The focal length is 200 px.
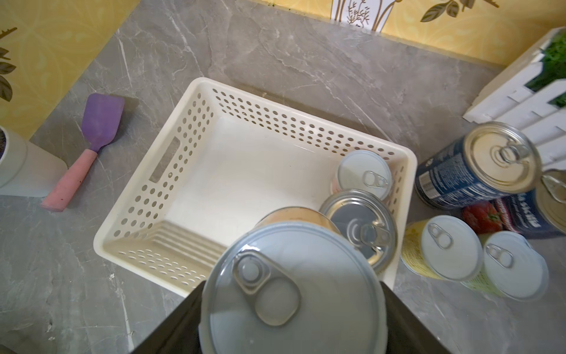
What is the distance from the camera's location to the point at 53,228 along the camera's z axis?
0.322 meters

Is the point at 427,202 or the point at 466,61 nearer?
the point at 427,202

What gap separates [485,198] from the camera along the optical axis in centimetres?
24.5

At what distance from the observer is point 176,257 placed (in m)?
0.300

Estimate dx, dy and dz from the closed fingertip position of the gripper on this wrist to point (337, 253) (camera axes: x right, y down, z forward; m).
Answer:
(0.019, -0.022, -0.016)

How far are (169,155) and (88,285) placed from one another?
21.6 centimetres

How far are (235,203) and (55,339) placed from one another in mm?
298

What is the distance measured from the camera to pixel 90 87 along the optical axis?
39.8cm

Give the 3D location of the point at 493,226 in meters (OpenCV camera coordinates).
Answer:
(0.285, 0.063, 0.274)

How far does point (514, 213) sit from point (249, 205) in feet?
1.166

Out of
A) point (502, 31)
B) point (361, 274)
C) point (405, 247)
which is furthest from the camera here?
point (502, 31)

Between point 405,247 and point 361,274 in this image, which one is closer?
point 361,274

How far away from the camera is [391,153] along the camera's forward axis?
27.6 cm

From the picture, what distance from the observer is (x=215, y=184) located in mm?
340

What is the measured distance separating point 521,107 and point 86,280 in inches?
27.86

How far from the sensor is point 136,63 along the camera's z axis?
1.366 ft

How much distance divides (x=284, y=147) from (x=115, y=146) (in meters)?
0.311

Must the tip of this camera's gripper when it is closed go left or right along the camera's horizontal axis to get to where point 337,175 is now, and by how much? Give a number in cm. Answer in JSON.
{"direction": "right", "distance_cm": 6.9}

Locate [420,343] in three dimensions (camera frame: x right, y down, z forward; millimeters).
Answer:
(41, 48, 61)

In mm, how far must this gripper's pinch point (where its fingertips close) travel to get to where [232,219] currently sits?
245

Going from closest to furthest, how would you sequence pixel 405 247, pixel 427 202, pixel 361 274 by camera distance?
pixel 361 274 → pixel 405 247 → pixel 427 202

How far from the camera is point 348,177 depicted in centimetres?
27.9

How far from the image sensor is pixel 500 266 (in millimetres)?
247

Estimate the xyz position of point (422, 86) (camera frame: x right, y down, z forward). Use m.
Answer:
(0.273, -0.173, 0.403)

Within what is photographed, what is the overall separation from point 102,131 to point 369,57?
54.2 centimetres

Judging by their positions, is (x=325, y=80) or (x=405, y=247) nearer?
(x=405, y=247)

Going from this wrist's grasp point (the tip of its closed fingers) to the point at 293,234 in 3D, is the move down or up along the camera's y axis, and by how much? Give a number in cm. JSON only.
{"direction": "up", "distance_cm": 2.9}
